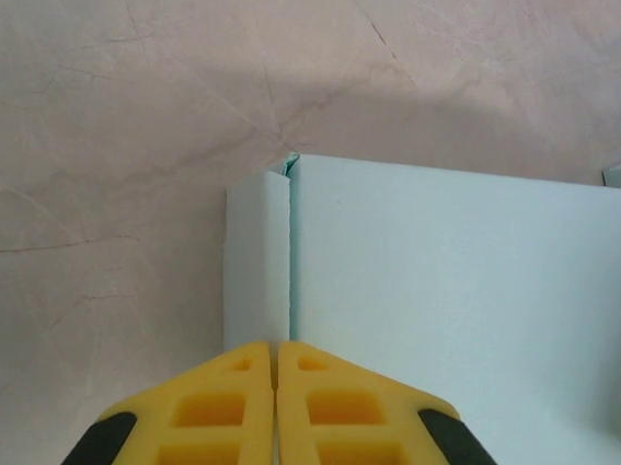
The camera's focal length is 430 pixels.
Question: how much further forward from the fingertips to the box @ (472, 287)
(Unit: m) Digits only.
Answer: 0.046

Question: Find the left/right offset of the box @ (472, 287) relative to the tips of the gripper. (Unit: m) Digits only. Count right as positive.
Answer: 0.066

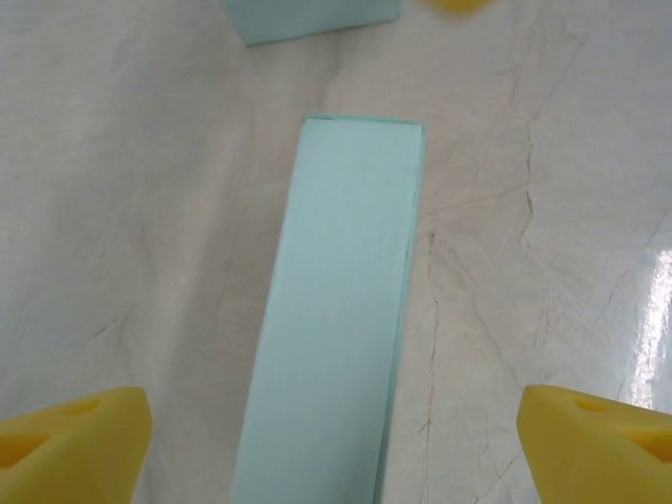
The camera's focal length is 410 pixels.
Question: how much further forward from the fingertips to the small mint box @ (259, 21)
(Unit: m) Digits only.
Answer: 0.218

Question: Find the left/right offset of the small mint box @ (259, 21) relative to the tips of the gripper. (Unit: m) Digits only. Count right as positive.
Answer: -0.043

